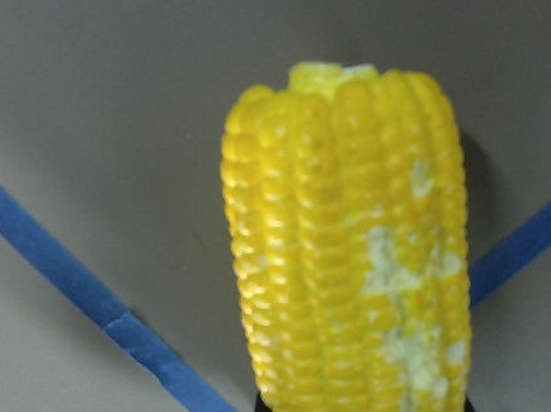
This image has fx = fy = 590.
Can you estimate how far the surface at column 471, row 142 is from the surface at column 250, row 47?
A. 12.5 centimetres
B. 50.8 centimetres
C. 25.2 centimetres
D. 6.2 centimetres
D. 6.2 centimetres

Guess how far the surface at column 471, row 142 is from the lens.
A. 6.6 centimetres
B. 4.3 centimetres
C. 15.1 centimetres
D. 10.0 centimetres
C. 15.1 centimetres

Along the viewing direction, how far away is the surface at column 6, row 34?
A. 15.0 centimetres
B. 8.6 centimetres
A. 15.0 centimetres

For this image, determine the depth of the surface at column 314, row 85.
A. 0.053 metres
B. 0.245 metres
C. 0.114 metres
C. 0.114 metres

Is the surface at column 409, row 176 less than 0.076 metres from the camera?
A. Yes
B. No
B. No

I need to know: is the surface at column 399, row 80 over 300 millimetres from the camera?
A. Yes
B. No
B. No

